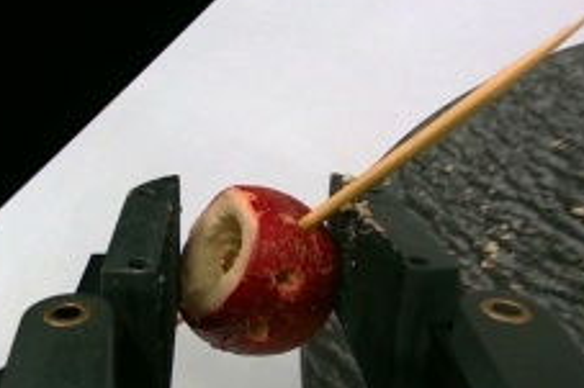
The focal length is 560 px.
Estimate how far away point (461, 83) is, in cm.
26.2
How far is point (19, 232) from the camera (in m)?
0.43
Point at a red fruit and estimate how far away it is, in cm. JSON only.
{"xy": [258, 263], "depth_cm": 8.7}
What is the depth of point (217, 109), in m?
0.38
